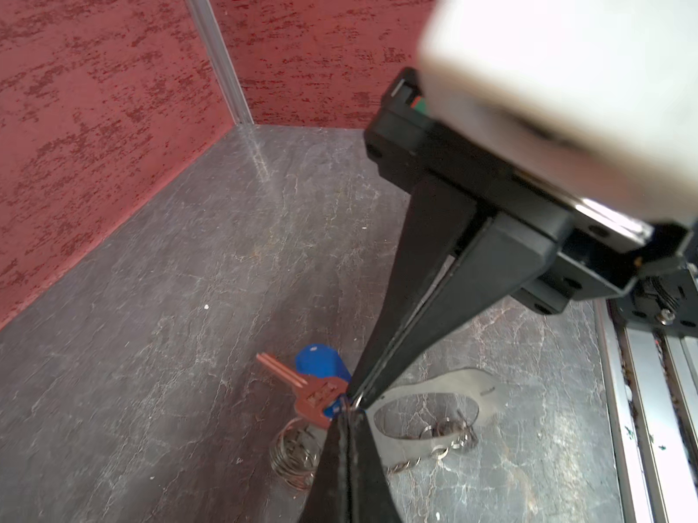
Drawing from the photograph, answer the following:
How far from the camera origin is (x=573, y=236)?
9.9 cm

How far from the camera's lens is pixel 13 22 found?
15.34 inches

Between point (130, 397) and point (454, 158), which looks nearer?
point (454, 158)

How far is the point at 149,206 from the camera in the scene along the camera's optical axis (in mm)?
553

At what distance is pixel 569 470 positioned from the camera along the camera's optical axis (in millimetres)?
224

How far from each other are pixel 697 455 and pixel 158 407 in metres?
0.462

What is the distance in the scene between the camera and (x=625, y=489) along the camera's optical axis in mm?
213

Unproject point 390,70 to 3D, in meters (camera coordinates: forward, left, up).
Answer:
(0.583, -0.082, 0.357)

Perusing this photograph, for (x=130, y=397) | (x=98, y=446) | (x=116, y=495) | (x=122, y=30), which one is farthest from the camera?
(x=122, y=30)

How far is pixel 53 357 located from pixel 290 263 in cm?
30.7

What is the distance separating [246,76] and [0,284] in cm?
59.1

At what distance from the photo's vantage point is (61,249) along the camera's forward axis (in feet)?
1.567

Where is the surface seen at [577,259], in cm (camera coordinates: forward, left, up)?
(9.8, -7.6, 0.1)

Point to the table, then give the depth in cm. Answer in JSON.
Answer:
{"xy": [159, 362], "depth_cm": 33.7}

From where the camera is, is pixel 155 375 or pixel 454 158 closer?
pixel 454 158

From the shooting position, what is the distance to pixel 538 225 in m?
0.083

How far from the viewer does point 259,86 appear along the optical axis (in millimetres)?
714

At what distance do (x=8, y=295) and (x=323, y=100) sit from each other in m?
0.643
